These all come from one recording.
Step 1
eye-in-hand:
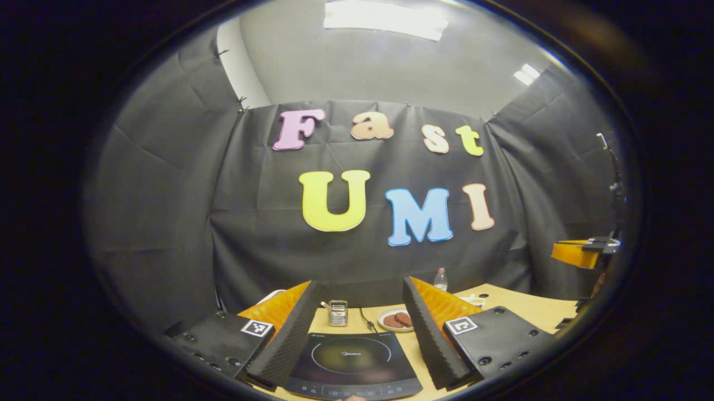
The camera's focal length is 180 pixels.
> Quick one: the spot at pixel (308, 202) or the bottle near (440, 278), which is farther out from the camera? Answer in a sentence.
I'd go with the spot at pixel (308, 202).
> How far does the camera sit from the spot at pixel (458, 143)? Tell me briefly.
Maybe 1.065 m.
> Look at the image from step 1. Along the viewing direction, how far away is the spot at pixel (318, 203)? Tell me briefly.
Approximately 0.852 m.
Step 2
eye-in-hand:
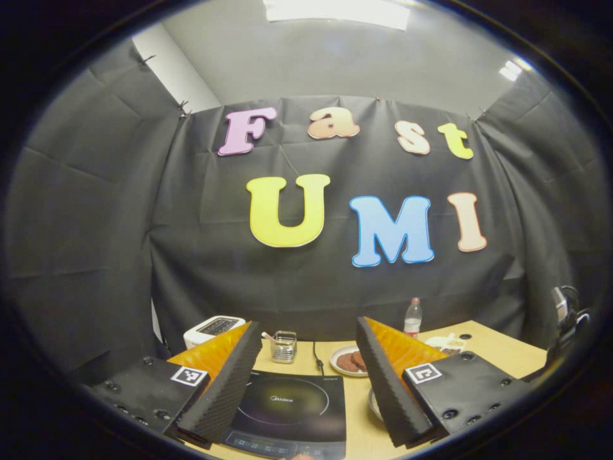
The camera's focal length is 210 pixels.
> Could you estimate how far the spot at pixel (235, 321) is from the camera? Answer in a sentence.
It's about 0.586 m away.
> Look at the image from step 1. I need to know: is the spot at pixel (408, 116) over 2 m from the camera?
No.
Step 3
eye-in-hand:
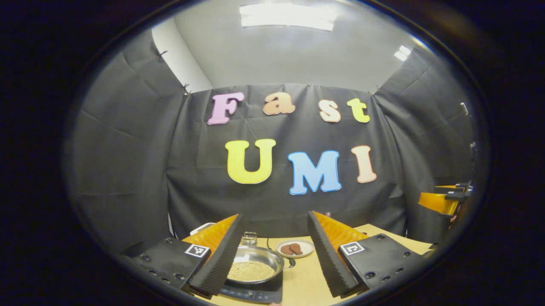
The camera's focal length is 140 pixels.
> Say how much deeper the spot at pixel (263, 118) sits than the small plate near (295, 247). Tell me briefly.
Something like 0.414 m.
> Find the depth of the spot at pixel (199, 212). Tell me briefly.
0.809 m, roughly.
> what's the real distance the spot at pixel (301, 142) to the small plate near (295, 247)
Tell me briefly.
roughly 0.800 m
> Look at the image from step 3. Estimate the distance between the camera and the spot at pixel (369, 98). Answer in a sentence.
The depth is 1.090 m.
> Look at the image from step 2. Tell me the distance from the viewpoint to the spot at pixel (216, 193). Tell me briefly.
Close to 0.860 m.
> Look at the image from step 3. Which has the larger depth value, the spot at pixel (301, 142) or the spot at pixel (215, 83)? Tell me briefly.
The spot at pixel (215, 83), by depth.
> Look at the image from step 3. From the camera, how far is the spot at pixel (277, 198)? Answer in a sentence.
I'd say 0.859 m.
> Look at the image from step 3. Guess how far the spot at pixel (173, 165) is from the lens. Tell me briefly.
Roughly 0.864 m from the viewpoint.
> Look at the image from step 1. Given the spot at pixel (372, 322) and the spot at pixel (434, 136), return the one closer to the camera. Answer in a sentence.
That would be the spot at pixel (372, 322).
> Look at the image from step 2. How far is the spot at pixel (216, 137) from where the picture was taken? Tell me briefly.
Approximately 0.927 m.
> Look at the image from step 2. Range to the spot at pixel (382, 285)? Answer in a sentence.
I'd say 0.759 m.
